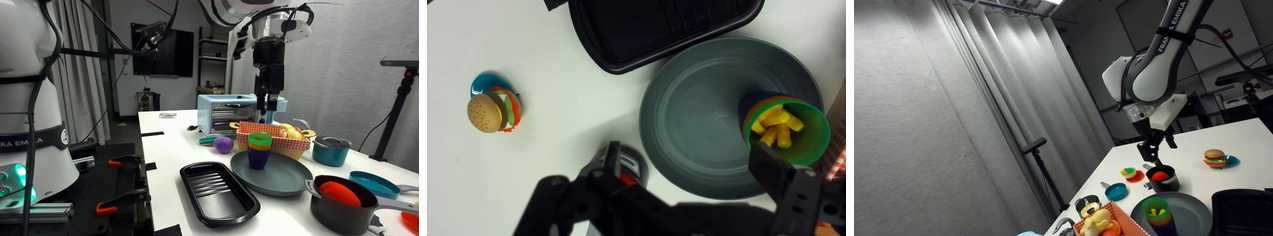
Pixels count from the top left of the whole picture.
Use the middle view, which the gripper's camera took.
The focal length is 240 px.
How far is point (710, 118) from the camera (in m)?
0.380
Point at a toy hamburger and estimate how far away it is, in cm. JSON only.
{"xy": [494, 111], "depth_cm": 37.9}
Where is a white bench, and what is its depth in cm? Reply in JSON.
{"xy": [551, 72], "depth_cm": 40.9}
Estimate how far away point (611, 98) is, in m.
0.404
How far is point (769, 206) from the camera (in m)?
0.416
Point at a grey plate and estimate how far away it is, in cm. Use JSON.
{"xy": [698, 131], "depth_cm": 39.0}
